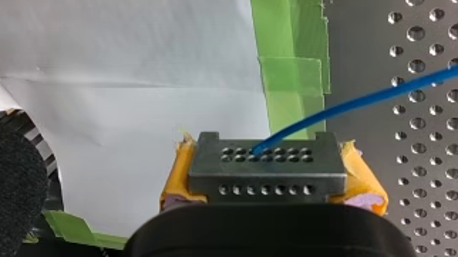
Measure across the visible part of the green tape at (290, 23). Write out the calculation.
Real size: about 4.0 cm
Edges: (255, 24), (322, 14)
Size in the image = sqrt((322 - 255)^2 + (24 - 14)^2) = 68 px
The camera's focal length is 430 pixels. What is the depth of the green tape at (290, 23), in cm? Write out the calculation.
Distance from the camera = focal length * real size / size in the image = 430 * 4.0 / 68 = 25.3 cm
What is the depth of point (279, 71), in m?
0.27
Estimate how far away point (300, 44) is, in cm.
25.1
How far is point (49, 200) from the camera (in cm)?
47.4
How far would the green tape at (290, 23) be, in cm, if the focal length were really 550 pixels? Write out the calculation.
Distance from the camera = focal length * real size / size in the image = 550 * 4.0 / 68 = 32.4 cm
